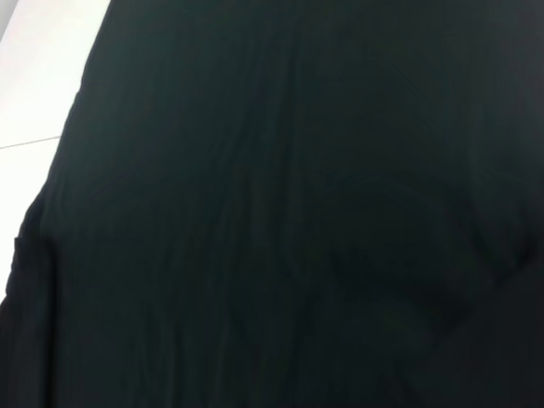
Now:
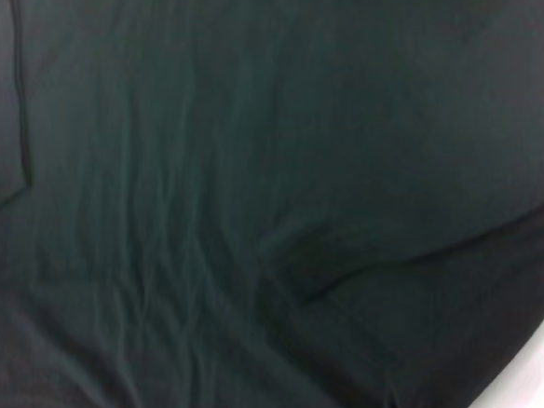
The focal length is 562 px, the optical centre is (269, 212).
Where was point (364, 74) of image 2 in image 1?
[372, 345]
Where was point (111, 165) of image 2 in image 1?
[161, 394]
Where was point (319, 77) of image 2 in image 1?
[336, 342]
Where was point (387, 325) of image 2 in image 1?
out of view
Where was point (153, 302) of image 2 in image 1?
out of view
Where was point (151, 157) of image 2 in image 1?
[196, 392]
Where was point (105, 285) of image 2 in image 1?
out of view
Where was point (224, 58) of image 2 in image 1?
[259, 312]
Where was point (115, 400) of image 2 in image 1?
out of view
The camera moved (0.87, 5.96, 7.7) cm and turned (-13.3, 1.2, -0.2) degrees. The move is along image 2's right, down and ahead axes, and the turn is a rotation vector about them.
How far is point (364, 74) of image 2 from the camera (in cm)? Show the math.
Same point in image 1: (372, 345)
Lens distortion: small
With the camera's turn undone = (372, 345) rotated by (13.3, -1.2, 0.2) degrees = (357, 212)
Disparity in y = 212 − 74 = 138 px
Pixels from centre = 212 − 212 = 0 px
Depth = (focal length × move down − pixels from centre × move ahead) / disparity = (562 × 5.96 − 0 × 7.7) / 138 = (3349.52 − 0) / 138 = 3349.52 / 138 = 24.3 cm
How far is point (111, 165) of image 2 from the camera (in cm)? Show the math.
Same point in image 1: (161, 394)
Lens distortion: small
With the camera's turn undone = (161, 394) rotated by (13.3, -1.2, 0.2) degrees = (154, 258)
Disparity in y = 258 − 165 = 93 px
Pixels from centre = 258 − 212 = 46 px
Depth = (focal length × move down − pixels from centre × move ahead) / disparity = (562 × 5.96 − 46 × 7.7) / 93 = (3349.52 − 354.2) / 93 = 2995.32 / 93 = 32.2 cm
